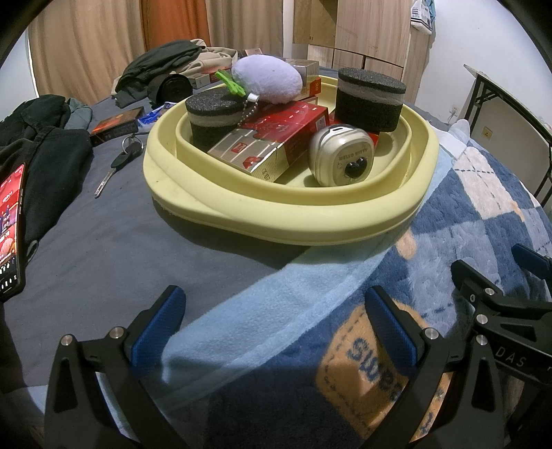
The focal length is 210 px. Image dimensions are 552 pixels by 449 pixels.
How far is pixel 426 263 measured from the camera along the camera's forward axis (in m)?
0.09

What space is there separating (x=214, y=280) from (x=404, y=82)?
1686mm

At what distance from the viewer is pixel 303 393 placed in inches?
2.59

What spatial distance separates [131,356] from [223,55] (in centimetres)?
45.1

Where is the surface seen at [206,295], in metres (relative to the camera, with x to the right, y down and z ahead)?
(-0.033, 0.033, 0.094)

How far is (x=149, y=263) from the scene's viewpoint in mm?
103

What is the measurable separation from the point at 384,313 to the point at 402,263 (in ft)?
0.11

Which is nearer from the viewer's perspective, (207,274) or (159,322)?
(159,322)

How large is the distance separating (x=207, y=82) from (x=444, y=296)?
40.6cm

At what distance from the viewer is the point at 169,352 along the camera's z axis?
0.230 feet

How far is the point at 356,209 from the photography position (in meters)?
0.08

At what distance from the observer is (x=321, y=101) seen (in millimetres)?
215

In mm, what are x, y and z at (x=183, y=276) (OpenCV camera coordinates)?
(-47, 26, 100)

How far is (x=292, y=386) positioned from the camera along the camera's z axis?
0.07 meters

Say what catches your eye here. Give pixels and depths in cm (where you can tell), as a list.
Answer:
- large black foam cylinder [371,100]
- key [117,162]: 15.4 cm
- lit phone [10,235]
- lilac plush keychain [266,79]: 10.4 cm
- pale yellow basin [276,221]: 8.0 cm
- dark red box [116,124]: 18.6 cm

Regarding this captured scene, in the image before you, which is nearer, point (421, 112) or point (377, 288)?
point (377, 288)

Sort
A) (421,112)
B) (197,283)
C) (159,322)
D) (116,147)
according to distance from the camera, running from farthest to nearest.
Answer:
(421,112)
(116,147)
(197,283)
(159,322)

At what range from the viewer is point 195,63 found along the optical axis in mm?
244
